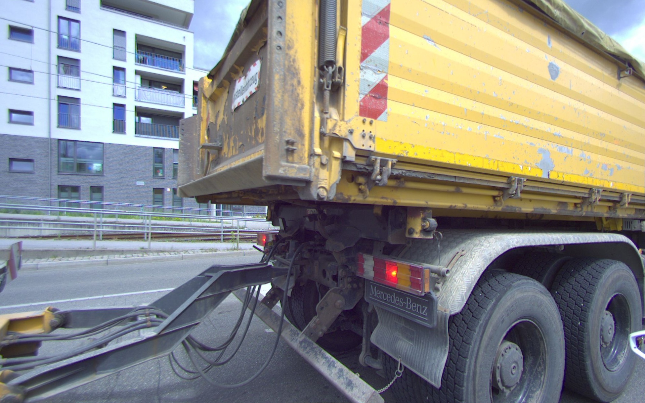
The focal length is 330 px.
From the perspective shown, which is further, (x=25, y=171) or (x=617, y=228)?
(x=25, y=171)

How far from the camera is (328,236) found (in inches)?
90.1

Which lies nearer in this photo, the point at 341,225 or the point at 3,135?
the point at 341,225

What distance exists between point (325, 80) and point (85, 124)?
31523 mm

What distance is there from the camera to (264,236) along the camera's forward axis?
3.36m

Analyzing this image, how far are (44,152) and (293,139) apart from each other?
3130cm

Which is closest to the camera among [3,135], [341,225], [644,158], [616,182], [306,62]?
[306,62]

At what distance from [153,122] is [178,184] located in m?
29.0

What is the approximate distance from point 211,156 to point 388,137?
6.74 ft

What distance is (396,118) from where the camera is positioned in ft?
3.98

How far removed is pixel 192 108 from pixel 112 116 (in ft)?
95.9

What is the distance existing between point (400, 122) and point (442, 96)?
35 centimetres

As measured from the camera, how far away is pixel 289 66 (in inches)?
45.3

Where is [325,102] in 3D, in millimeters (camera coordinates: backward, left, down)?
(-1196, -2, -351)

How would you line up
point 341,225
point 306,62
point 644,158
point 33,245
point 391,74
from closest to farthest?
1. point 306,62
2. point 391,74
3. point 341,225
4. point 644,158
5. point 33,245

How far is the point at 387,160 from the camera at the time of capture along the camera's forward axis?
1504 mm

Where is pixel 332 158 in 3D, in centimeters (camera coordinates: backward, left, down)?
(-145, -3, -19)

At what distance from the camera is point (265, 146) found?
1171mm

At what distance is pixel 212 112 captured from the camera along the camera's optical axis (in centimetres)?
317

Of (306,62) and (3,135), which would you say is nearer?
(306,62)

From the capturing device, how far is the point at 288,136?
1.47 metres

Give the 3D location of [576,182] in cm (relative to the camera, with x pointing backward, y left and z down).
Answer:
(-227, -173, -14)

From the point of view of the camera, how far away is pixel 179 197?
326 cm
